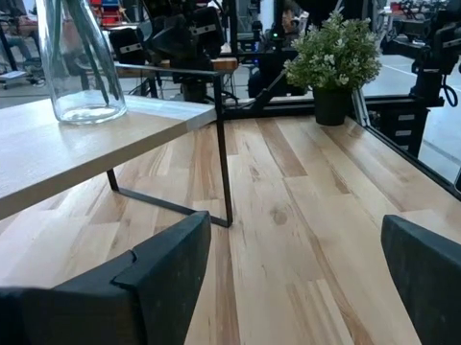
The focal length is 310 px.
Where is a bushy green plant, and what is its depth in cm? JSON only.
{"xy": [337, 63], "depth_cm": 59.6}
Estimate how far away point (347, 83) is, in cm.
60.1
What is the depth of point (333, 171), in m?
0.511
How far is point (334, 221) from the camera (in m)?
0.391
